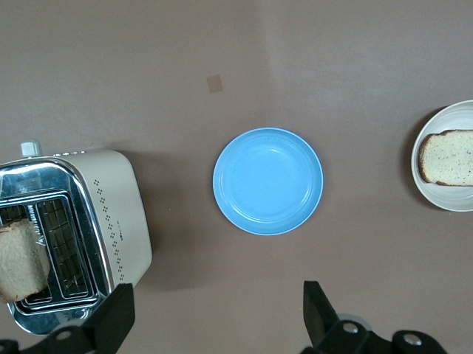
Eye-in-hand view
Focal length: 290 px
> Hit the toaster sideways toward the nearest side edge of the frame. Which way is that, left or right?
Left.
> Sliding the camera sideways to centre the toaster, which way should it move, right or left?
Left.
